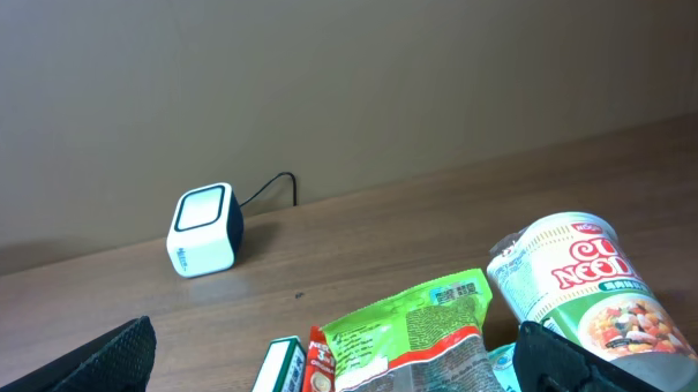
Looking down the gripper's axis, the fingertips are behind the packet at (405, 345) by 12.9 centimetres.
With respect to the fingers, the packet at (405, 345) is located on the right.
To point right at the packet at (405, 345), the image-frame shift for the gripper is down.
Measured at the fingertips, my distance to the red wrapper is 22.2 centimetres.
